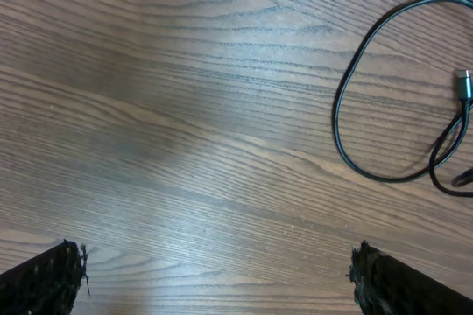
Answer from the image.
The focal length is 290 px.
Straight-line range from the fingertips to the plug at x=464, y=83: 0.327 m.
